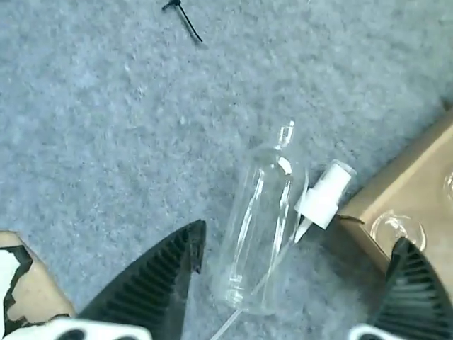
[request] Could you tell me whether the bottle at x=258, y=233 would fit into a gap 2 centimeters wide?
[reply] No.
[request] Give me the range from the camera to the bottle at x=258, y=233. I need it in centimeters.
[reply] 21.1 centimeters.
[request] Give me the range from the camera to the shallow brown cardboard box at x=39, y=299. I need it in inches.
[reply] 8.1 inches.
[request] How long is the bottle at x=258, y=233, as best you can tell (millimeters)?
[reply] 125 millimeters.
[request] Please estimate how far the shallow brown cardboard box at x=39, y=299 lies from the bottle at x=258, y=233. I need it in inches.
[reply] 5.8 inches.
